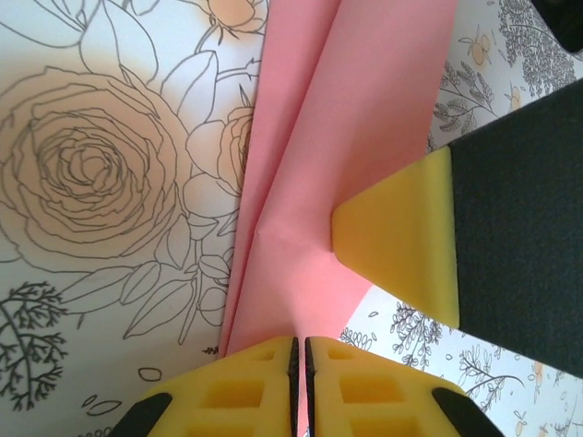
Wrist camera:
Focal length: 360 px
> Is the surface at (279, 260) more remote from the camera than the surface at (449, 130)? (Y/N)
N
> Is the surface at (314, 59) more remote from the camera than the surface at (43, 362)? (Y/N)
Y
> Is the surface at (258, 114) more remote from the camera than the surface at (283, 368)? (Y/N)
Y
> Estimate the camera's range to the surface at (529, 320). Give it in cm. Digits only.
6.2
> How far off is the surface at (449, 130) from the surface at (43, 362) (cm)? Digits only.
16.2
